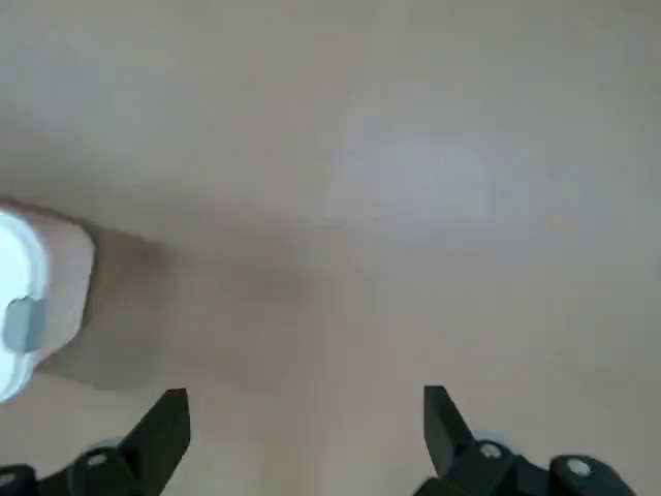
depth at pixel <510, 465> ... 9.3 centimetres
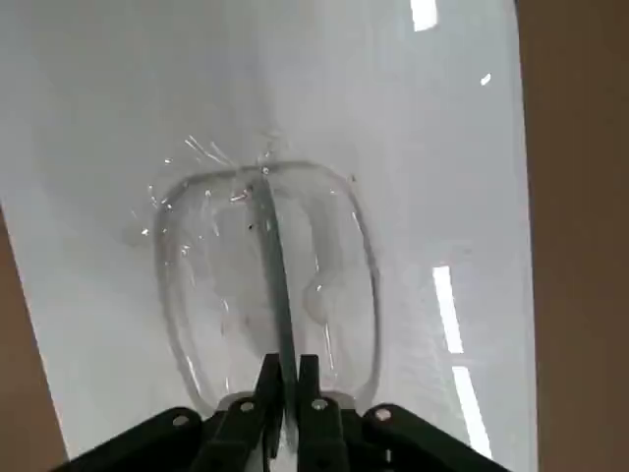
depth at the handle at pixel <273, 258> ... 18.2 centimetres
